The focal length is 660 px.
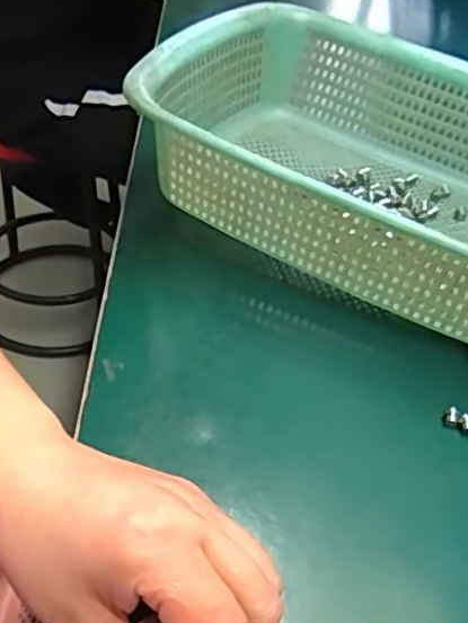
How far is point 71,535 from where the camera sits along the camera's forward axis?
0.210 meters

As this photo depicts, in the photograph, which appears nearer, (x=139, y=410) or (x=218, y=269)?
(x=139, y=410)

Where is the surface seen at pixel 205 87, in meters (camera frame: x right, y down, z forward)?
(-0.021, -0.153, 0.486)

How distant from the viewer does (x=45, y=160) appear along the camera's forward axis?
1.091 m

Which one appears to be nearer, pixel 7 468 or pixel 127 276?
pixel 7 468

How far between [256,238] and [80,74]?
650 mm

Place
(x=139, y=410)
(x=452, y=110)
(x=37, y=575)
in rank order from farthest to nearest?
1. (x=452, y=110)
2. (x=139, y=410)
3. (x=37, y=575)

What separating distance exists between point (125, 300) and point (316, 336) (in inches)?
4.63

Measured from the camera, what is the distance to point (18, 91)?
1.004 m

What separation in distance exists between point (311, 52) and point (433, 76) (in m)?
0.091

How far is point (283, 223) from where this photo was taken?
39.2 centimetres

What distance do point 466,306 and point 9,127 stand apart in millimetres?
891

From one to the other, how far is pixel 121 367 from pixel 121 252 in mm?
105

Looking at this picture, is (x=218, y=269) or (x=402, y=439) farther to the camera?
(x=218, y=269)

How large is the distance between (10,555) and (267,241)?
0.815ft

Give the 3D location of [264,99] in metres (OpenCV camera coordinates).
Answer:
(0.022, -0.163, 0.551)

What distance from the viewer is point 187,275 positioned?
42.6 centimetres

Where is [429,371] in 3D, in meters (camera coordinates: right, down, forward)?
(0.108, 0.035, 0.376)

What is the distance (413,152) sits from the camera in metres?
0.543

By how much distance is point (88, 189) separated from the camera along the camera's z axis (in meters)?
1.194

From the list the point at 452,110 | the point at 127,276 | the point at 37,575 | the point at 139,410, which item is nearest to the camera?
the point at 37,575

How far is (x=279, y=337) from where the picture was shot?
1.360 ft

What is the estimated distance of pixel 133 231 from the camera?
454 mm
